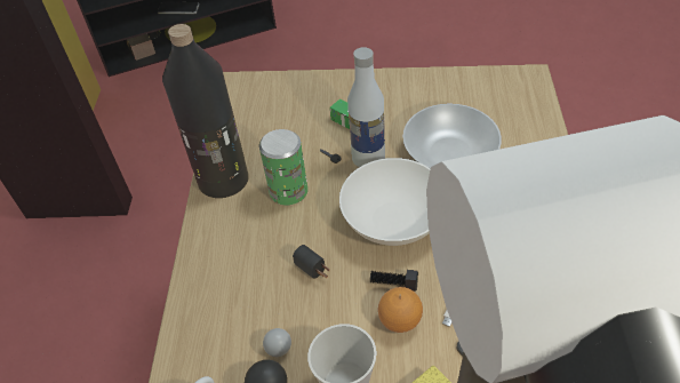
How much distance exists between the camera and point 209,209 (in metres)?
1.163

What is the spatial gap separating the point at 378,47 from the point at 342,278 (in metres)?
1.897

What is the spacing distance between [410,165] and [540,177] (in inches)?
33.60

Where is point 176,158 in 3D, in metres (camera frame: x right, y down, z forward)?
(-0.570, -0.116, 2.441)

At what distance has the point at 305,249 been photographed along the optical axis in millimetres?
1046

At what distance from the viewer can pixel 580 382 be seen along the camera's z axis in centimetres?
27.7

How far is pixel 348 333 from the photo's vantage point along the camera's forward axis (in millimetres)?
913

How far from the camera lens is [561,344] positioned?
275mm

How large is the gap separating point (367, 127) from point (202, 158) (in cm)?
26.9

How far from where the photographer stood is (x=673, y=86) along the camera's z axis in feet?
8.315

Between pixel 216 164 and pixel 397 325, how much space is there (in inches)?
15.76

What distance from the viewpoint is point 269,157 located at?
3.509 feet

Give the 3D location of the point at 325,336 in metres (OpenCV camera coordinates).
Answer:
(-0.019, 0.194, 0.906)

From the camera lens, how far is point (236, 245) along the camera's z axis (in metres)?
1.110

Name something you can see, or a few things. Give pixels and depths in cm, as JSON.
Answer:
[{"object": "bolt", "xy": [396, 279], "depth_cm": 101.9}, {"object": "ball", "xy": [265, 381], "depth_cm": 89.2}, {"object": "cup", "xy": [343, 361], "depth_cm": 95.3}, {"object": "plug", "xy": [310, 262], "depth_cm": 103.1}]
